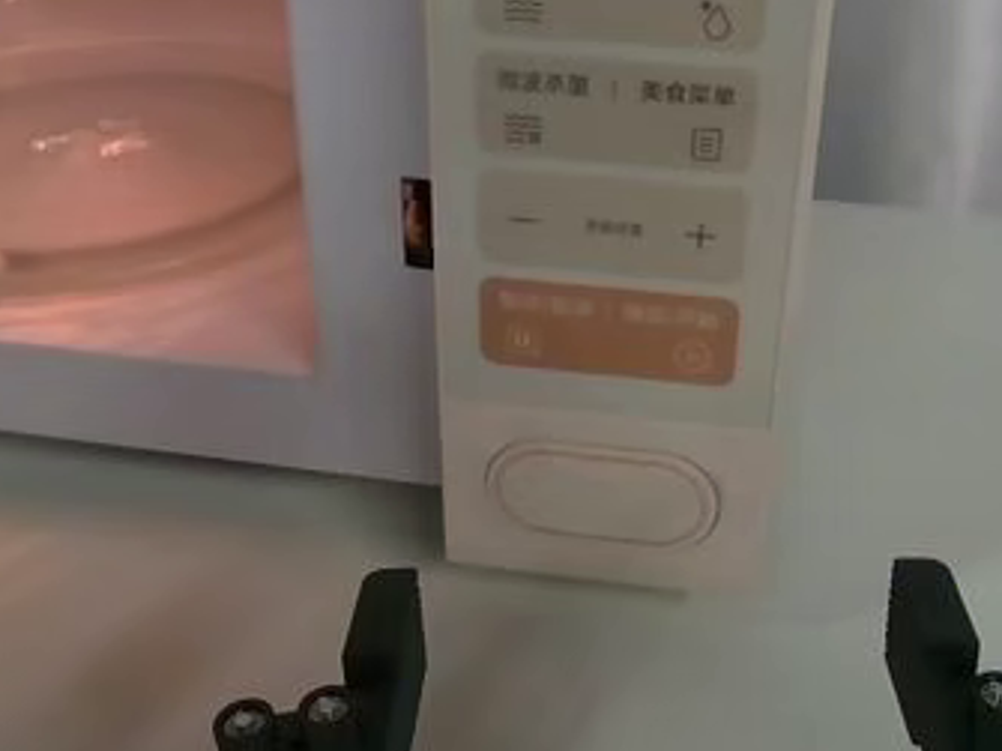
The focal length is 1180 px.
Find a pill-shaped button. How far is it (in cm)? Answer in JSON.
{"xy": [602, 498], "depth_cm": 28.8}
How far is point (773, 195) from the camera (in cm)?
24.8
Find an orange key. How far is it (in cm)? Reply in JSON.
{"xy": [608, 336], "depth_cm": 26.8}
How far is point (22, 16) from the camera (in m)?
0.57
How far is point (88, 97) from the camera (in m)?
0.49
